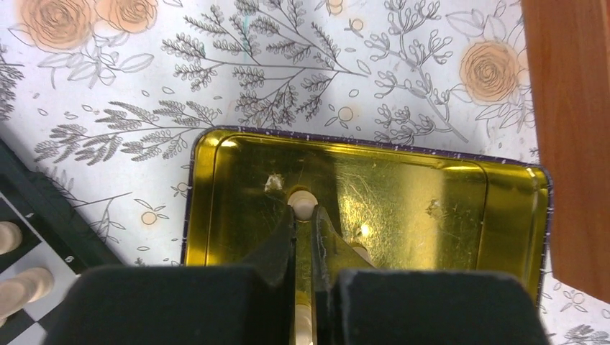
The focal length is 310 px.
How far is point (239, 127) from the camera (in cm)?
13.4
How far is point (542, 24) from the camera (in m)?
0.184
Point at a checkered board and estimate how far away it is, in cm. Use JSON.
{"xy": [62, 247], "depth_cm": 16.7}
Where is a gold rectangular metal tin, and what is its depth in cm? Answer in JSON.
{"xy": [441, 210], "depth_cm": 19.5}
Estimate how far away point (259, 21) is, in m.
0.185
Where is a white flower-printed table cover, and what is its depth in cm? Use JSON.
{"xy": [130, 72], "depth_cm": 18.1}
